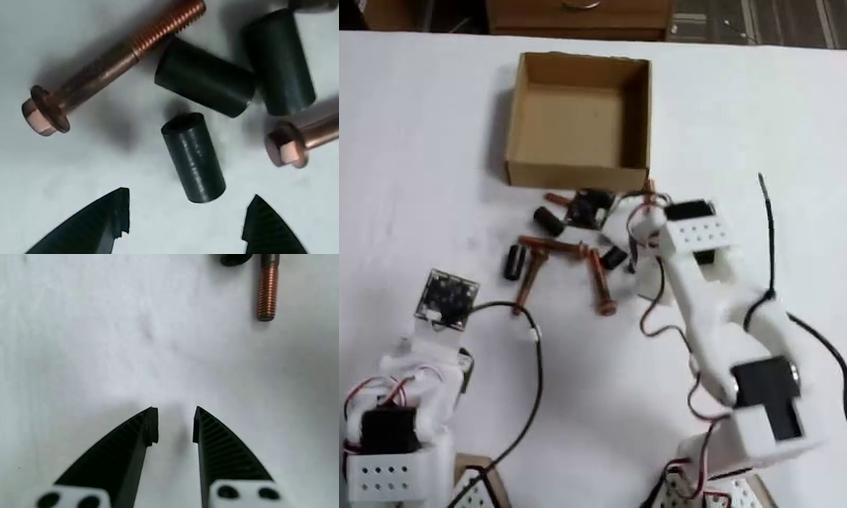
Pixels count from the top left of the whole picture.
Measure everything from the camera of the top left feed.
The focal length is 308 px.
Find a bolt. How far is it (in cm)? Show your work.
Pixel: (107, 63)
Edge pixels: (28, 122), (187, 25)
Apparent size = √((187 - 28)² + (122 - 25)²) = 186 px
True size ≈ 6.7 cm
Distance = focal length · true size / apparent size = 308 · 6.7 / 186 = 11.1 cm
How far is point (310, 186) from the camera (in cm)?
14.6
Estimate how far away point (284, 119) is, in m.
0.132
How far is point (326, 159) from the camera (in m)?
0.141
